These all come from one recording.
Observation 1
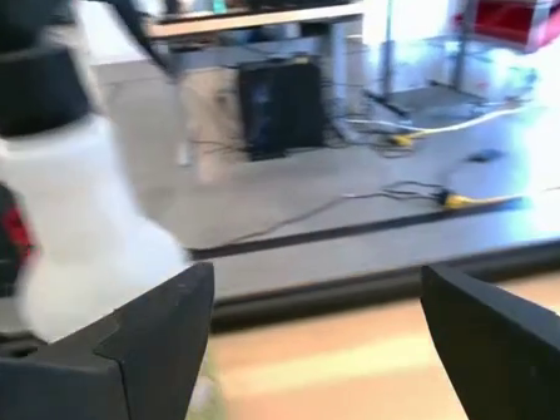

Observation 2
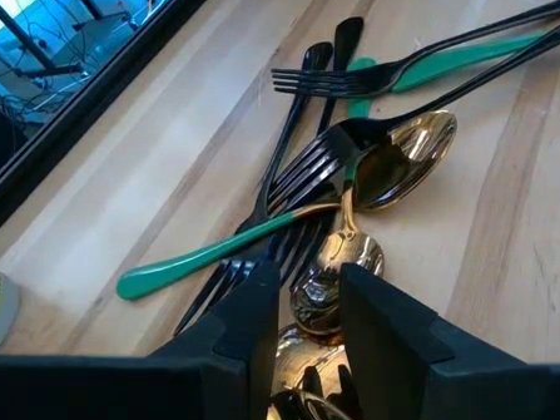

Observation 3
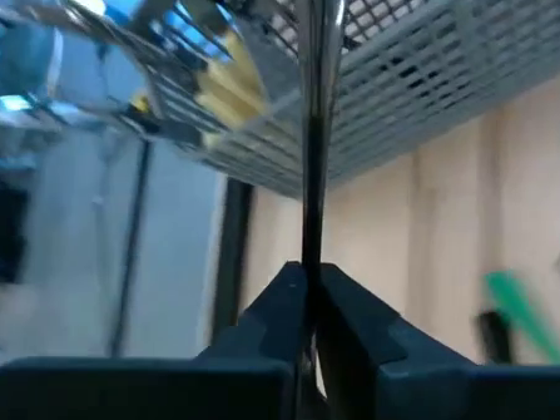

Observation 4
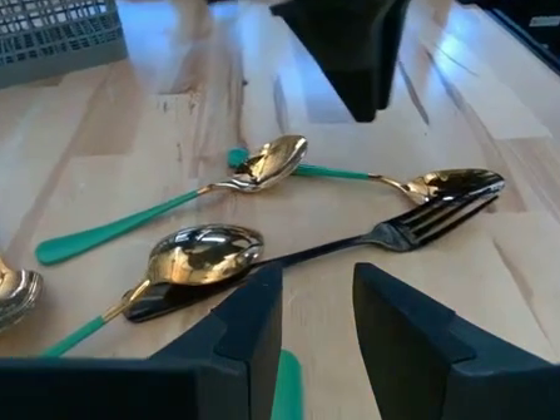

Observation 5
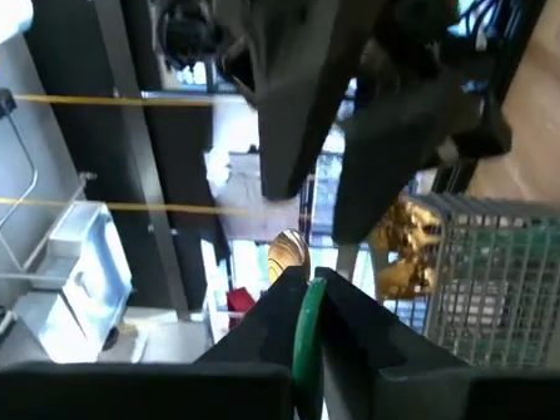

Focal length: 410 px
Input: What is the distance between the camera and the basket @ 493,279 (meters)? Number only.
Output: 0.36
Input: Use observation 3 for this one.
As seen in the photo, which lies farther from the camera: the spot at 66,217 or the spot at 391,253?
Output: spot at 66,217
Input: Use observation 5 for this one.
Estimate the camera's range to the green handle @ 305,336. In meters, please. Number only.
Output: 0.07
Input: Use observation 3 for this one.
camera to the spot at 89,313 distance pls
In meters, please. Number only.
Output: 1.62
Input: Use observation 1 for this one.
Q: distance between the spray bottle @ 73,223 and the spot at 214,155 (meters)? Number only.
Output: 2.27
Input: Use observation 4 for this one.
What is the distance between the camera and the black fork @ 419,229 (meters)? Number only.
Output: 0.23
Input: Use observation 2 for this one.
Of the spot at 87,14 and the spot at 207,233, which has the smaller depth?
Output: spot at 207,233
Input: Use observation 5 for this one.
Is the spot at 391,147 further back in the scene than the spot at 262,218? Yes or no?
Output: no
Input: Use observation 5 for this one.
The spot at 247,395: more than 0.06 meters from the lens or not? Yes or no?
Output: no
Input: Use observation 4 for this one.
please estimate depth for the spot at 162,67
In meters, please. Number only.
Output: 0.39
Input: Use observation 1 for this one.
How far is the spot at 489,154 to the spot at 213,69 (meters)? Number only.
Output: 1.60
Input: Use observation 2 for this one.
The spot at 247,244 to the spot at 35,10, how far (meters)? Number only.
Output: 2.92
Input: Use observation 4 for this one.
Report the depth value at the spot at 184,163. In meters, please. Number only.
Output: 0.28
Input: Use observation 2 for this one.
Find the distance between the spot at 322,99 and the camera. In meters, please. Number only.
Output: 0.24
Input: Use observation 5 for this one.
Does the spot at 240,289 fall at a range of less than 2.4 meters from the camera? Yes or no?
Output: no
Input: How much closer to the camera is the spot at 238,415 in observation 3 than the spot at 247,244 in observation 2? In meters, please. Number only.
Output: 0.15
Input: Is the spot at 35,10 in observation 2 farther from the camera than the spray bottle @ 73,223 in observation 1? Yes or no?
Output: yes
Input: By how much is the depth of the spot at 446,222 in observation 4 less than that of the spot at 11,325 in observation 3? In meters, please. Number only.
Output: 1.69
